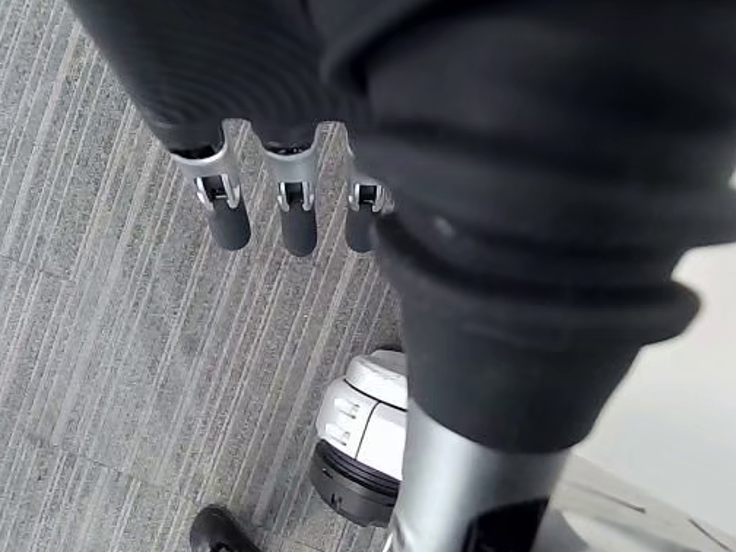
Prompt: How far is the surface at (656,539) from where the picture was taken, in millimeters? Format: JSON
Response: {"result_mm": 121}

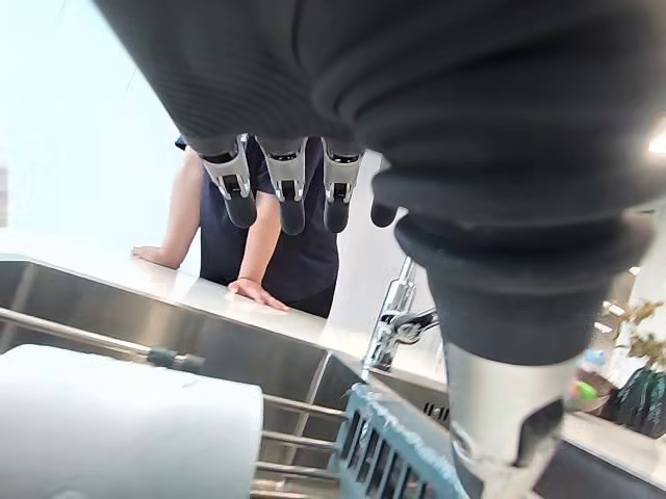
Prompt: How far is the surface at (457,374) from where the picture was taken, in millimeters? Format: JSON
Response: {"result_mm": 83}

